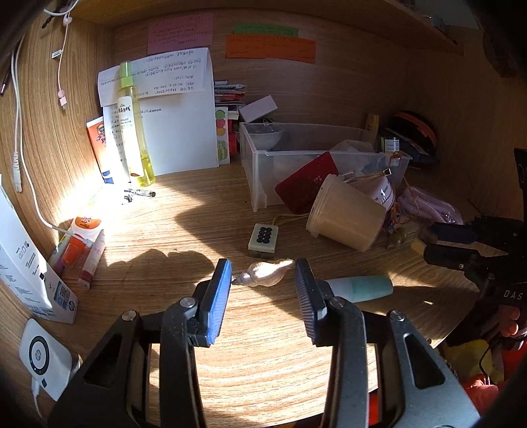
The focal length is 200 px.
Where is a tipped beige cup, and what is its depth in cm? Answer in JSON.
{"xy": [346, 214], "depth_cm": 17.1}
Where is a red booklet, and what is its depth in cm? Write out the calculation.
Location: (306, 181)
Endpoints: (284, 204), (336, 167)
Size in the image = sqrt((336 - 284)^2 + (204 - 167)^2) = 64 px
Actual size ≈ 7.7 cm
Distance from the camera = focal length * actual size / size in the image = 200 * 7.7 / 64 = 24.1 cm
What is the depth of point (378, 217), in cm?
16.6
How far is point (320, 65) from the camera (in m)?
0.378
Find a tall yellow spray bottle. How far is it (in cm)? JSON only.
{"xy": [132, 125], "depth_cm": 24.0}
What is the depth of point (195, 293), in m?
0.087
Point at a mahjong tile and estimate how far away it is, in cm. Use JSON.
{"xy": [263, 239], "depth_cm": 19.0}
